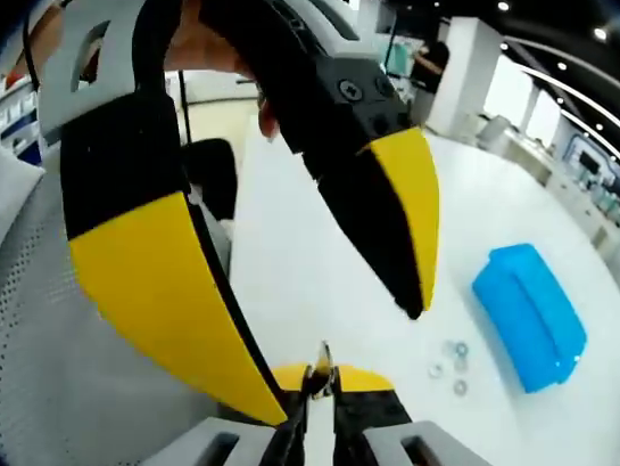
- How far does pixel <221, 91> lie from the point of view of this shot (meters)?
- Approximately 2.868 meters
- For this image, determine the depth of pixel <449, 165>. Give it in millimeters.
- Approximately 502 millimeters
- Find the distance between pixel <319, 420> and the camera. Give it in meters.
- Approximately 0.131 meters
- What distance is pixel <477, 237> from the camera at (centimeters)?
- Approximately 30.7 centimeters
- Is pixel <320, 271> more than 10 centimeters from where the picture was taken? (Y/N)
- Y
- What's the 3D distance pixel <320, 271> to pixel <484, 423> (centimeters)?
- Approximately 22.3 centimeters
